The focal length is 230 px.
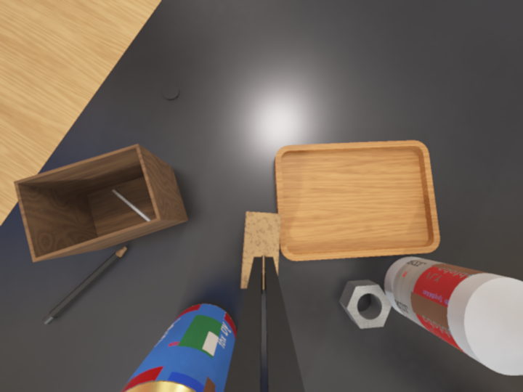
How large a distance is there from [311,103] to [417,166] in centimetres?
13.7

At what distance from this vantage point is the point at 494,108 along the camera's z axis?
274mm

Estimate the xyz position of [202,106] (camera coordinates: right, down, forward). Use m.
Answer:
(-0.066, -0.100, 0.260)

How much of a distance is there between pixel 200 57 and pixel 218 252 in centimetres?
21.9

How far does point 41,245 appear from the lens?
0.566 ft

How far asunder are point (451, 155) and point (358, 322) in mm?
212

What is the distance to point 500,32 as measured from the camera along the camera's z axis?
0.935ft

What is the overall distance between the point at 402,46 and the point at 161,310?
0.400 m

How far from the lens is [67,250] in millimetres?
166

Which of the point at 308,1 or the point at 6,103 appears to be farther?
the point at 6,103

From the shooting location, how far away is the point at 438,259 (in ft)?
0.827

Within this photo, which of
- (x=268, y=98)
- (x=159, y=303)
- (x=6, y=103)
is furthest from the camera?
(x=6, y=103)

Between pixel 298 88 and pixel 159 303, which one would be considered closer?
pixel 159 303

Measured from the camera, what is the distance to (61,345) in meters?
0.228

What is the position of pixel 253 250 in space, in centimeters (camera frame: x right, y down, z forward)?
(-0.7, 4.5, 19.6)

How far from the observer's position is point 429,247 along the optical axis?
0.242 m

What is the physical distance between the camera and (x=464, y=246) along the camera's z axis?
255 millimetres

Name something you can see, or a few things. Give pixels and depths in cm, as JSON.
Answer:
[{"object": "bin", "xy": [93, 205], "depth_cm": 24.1}, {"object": "can", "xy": [188, 354], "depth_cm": 14.7}, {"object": "box", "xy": [260, 241], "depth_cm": 19.7}, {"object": "bottle", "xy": [463, 308], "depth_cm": 15.7}, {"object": "tray", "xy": [355, 200], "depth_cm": 25.2}, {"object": "nut", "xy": [375, 308], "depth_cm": 23.4}]
